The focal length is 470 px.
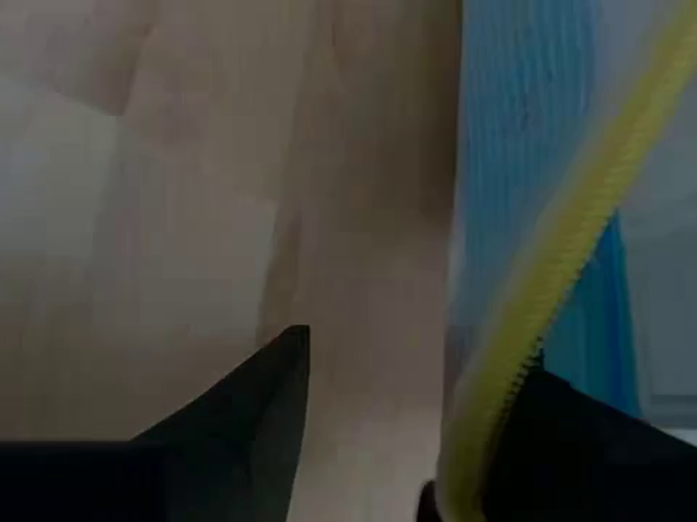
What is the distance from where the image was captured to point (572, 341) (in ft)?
0.352

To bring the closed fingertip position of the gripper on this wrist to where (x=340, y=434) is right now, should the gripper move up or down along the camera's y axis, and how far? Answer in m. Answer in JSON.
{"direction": "down", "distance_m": 0.031}

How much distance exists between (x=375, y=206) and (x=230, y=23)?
0.220ft

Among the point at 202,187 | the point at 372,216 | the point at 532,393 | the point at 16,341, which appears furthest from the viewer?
the point at 372,216

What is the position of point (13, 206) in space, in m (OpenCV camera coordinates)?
(-0.069, -0.011, 0.094)

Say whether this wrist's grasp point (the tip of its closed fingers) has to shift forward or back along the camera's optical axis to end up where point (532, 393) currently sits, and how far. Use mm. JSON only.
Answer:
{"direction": "back", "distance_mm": 37}

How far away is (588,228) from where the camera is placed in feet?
0.236

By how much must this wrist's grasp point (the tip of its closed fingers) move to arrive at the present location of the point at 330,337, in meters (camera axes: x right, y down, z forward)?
(-0.011, 0.003, 0.028)

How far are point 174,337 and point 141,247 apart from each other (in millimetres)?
23

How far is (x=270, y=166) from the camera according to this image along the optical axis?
13.0 cm

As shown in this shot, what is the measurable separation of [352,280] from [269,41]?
0.240 ft

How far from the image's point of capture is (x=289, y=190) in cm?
13.3

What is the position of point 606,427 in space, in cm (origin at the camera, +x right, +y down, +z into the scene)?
(3.4, 2.2, 6.2)

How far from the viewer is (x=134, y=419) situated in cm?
10.4

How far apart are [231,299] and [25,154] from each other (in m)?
0.056

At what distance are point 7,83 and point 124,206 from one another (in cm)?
3.3

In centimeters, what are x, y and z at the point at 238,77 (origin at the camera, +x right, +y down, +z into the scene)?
(-3.0, -5.0, 12.7)

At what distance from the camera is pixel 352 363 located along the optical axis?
0.464ft

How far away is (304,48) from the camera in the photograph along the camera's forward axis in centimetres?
14.0

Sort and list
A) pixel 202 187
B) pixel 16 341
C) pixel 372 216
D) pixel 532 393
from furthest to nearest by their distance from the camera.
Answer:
pixel 372 216 → pixel 202 187 → pixel 16 341 → pixel 532 393

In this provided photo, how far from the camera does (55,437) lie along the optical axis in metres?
0.095

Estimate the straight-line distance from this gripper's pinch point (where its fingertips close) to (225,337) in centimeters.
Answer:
3.8

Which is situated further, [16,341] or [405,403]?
[405,403]

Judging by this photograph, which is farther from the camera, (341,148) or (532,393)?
(341,148)

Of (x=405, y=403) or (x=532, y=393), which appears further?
(x=405, y=403)

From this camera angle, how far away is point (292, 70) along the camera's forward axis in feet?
0.449

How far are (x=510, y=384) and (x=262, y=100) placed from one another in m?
0.098
